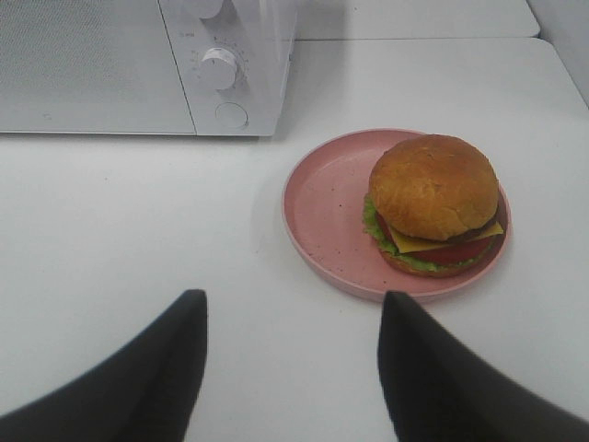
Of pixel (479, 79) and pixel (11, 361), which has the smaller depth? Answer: pixel (11, 361)
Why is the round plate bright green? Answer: It isn't; the plate is pink.
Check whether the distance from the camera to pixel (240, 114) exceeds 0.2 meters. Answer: yes
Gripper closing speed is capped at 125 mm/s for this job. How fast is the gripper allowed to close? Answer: It may close at up to 125 mm/s.
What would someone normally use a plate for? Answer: Holding or serving food.
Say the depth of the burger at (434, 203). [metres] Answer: 0.34 meters
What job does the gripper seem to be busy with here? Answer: It seems to be placing food on a dish or getting ready to pick it up.
